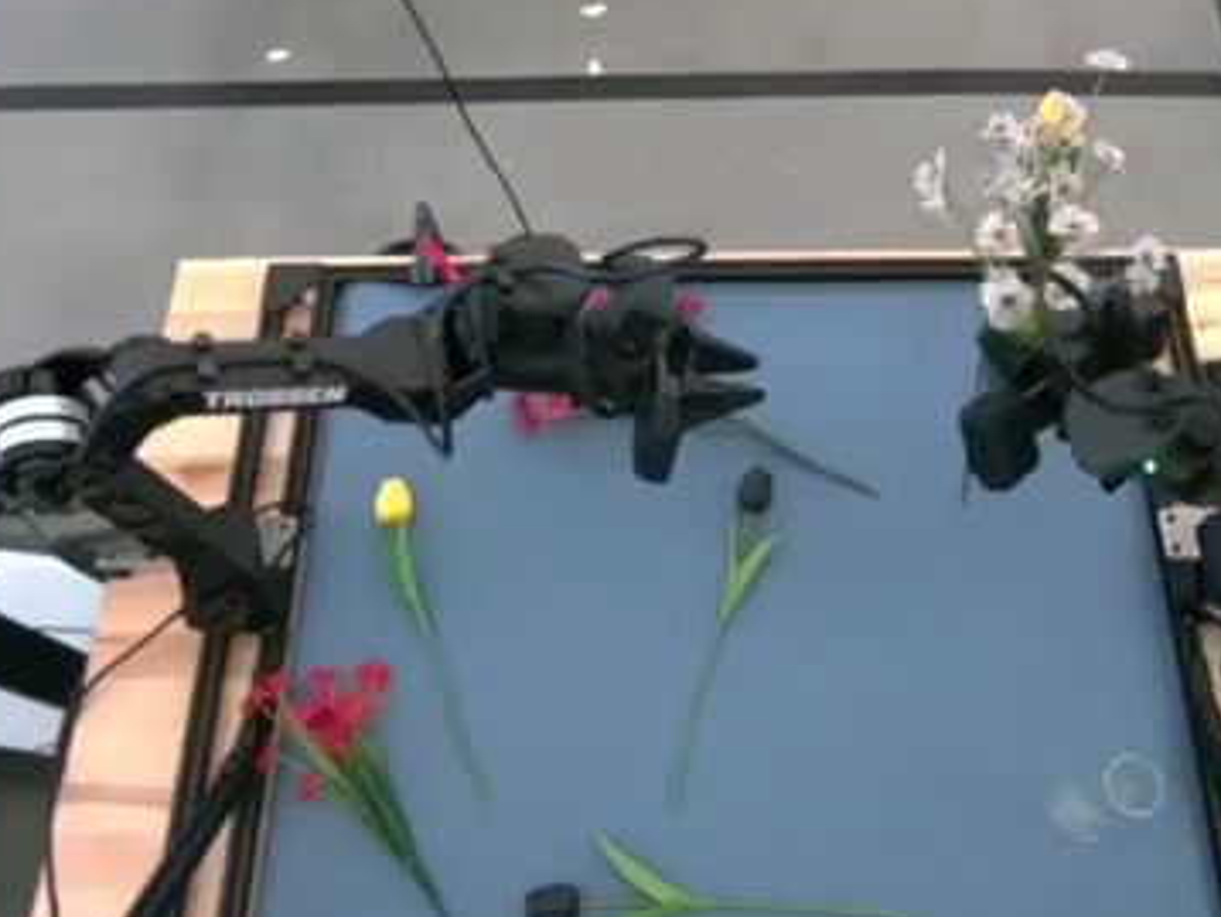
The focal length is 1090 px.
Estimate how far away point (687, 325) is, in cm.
83.9
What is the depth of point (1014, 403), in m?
0.721
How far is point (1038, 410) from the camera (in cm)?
74.7
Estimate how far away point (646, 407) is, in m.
0.767
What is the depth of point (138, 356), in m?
0.675
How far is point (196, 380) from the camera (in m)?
0.685
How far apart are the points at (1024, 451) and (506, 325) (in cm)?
36.2
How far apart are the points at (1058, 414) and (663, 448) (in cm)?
27.3
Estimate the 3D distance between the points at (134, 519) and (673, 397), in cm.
40.5
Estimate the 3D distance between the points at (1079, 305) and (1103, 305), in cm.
1.7
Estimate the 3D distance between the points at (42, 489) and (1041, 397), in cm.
65.2
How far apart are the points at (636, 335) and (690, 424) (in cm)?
9.1
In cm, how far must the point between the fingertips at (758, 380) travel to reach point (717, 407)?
4.6
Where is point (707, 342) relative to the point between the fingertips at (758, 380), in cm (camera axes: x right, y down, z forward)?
-4.0, -2.9, -0.3
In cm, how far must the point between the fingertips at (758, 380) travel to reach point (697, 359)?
5.2
